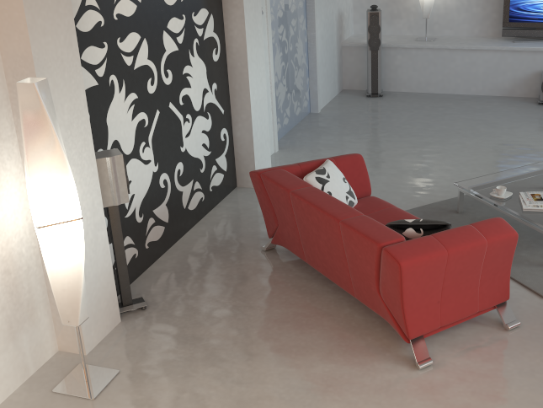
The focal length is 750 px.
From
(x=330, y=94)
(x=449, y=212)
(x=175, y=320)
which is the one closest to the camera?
(x=175, y=320)

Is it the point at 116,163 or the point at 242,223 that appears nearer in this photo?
the point at 116,163

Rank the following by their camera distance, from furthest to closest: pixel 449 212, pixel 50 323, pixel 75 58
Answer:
pixel 449 212
pixel 50 323
pixel 75 58

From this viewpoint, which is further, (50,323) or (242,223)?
(242,223)

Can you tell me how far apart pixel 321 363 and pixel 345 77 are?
252 inches

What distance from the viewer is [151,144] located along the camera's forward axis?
555 centimetres

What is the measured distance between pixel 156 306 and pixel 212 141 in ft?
6.14

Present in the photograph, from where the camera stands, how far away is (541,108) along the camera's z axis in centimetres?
893

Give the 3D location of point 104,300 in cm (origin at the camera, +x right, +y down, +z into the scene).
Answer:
(-105, 61, 479)

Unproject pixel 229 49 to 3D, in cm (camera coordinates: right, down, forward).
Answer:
(-37, -136, 659)

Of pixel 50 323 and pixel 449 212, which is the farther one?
pixel 449 212

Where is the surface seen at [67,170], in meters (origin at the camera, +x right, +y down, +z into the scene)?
(-1.03, -0.17, 3.83)

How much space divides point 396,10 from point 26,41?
717 centimetres

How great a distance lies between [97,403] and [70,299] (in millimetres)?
608

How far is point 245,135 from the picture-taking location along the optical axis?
687 centimetres

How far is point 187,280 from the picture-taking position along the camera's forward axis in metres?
5.46

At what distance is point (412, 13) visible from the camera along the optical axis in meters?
10.1

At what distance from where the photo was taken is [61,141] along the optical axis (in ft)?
12.6

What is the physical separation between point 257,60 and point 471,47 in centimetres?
380

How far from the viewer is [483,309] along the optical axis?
4571mm

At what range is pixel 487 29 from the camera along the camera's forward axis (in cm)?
984

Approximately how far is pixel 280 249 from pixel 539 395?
2383 mm

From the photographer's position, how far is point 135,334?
4841mm
